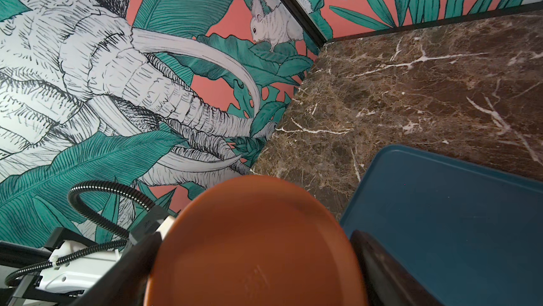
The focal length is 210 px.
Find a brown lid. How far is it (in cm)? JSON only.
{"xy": [272, 262], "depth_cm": 7.4}
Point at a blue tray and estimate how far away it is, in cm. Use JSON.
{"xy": [461, 219], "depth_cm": 30.1}
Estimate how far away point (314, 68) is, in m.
0.747
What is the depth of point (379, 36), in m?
0.599
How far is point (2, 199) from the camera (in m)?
0.513
